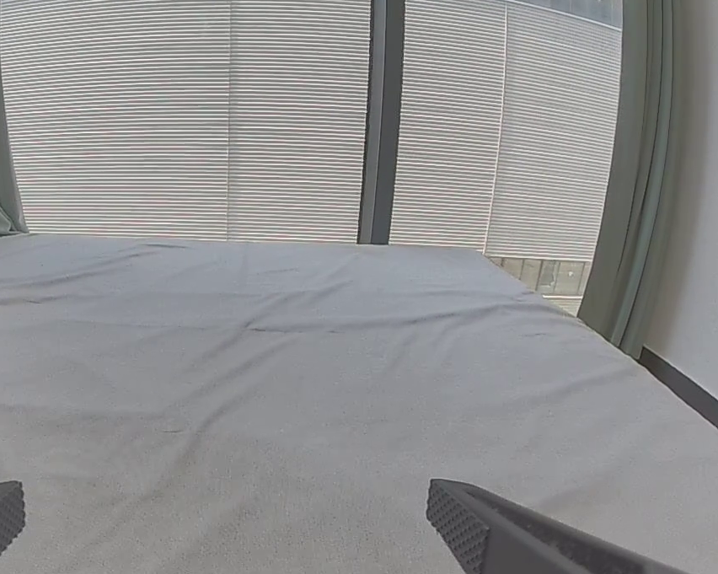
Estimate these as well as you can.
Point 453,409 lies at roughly 63.9 cm from the camera.
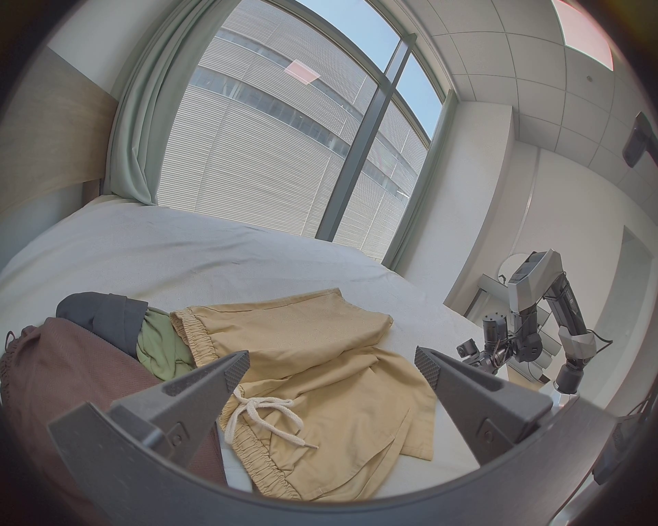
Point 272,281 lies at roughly 51.0 cm from the camera.
